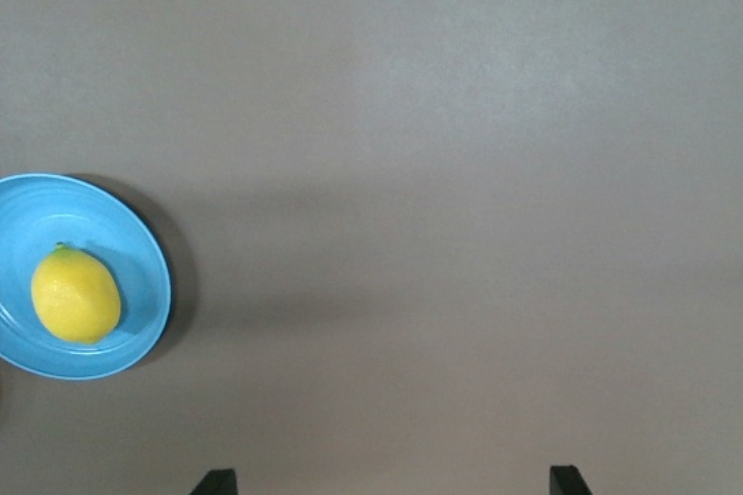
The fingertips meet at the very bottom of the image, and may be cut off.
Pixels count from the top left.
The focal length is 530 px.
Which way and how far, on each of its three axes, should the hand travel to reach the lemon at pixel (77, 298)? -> Move 29.4 centimetres left, 1.0 centimetres up and 29.8 centimetres forward.
